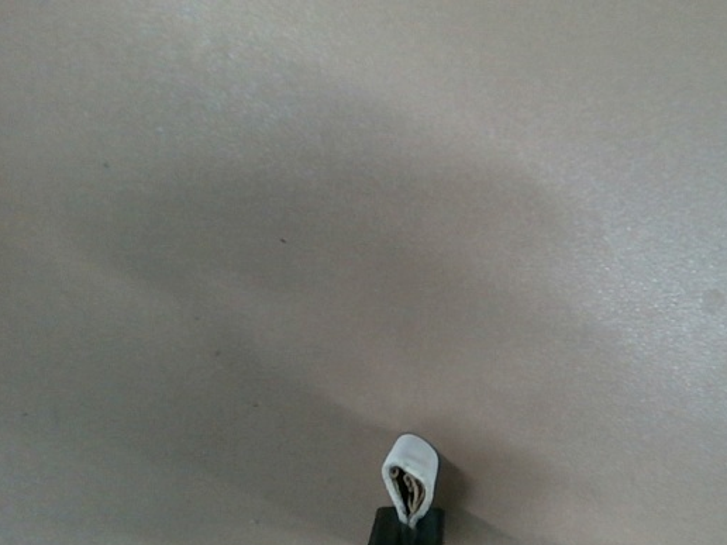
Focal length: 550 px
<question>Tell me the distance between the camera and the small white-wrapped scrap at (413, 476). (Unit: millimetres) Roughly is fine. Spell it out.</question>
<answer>One hundred fifty-three millimetres.</answer>
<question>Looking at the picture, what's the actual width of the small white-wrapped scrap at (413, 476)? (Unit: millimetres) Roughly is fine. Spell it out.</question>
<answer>Fifteen millimetres.</answer>
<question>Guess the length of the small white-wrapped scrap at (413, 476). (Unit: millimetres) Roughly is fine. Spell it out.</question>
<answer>Twenty-four millimetres.</answer>
